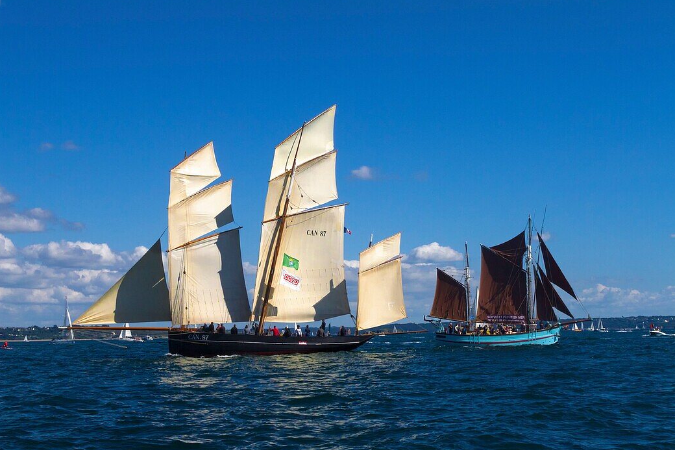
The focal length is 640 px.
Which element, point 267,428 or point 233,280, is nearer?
point 267,428

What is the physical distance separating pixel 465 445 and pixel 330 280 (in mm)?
44816

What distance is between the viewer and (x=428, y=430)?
27.4 m

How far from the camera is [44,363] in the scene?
7146 centimetres

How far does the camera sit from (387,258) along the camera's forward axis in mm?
71762

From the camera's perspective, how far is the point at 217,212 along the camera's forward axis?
67.3 m

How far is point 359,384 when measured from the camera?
141 ft

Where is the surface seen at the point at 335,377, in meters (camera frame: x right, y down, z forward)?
(-0.12, 11.10, 46.78)

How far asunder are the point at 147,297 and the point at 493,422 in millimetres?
40957

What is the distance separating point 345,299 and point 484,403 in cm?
3601

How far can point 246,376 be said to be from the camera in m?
47.0

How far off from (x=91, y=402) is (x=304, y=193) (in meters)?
38.2

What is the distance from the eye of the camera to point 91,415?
31241mm

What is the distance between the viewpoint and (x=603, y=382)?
1705 inches

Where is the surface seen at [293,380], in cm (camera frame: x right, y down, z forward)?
(-309, 1078, 4466)

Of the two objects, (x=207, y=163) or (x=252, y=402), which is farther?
(x=207, y=163)

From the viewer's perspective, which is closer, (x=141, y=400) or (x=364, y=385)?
(x=141, y=400)

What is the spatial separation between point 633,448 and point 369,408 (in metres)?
12.9

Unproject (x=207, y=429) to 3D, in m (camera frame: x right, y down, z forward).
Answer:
(-5.56, 8.73, 27.42)

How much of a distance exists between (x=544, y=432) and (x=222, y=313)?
45.2 metres

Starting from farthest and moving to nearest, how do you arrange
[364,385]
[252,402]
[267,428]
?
[364,385]
[252,402]
[267,428]

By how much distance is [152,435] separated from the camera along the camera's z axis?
26189 mm

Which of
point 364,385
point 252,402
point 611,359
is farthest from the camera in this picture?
point 611,359
